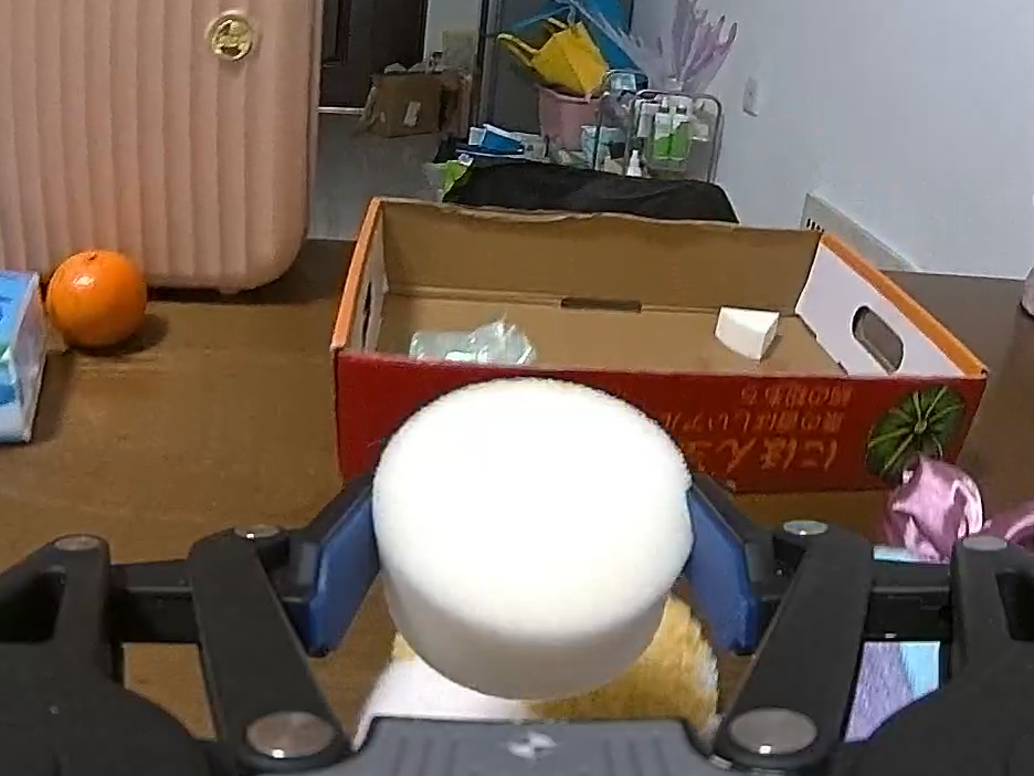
[request] For the pink suitcase at <109, 103> to reach the white foam puff, which depth direction relative to the camera is needed: farther or closer?
[reply] closer
[request] right or left: where does the pink suitcase at <109, 103> have to go to get to the small white wedge?
[reply] right
[request] Which horizontal direction does the small white wedge take toward the white foam puff in this image, right or left?
[reply] left
[request] Judging by the image, which way, down or up, should the small white wedge go to reach the pink suitcase at <109, 103>?
[reply] up
[request] So if the small white wedge at <748, 332> were to go to where the pink satin scrunchie at <935, 509> is, what's that move in the camera's left/right, up/down and forward/back? Answer in centimetres.
[reply] right 2.7 cm, then down 6.5 cm, then back 22.8 cm
[request] Assuming the white foam puff stays put, should the pink suitcase at <109, 103> be carried down or up in the picture to reach it?
[reply] down
[request] Is the white foam puff too wide to grasp if the fingers open to 8 cm? Reply YES or NO.
[reply] NO
